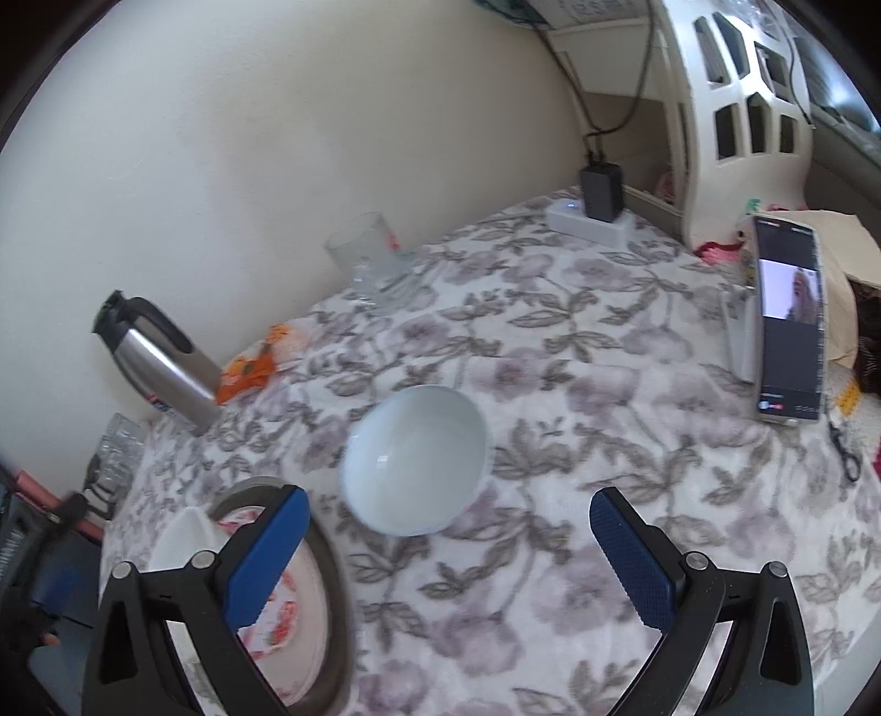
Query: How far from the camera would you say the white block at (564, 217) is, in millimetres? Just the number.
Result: 371
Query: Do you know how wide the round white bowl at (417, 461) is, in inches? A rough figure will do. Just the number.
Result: 4
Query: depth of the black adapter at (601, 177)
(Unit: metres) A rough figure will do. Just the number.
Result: 0.29
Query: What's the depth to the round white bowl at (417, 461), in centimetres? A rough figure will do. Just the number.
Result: 26
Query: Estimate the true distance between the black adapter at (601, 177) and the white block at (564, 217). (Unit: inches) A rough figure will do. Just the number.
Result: 3
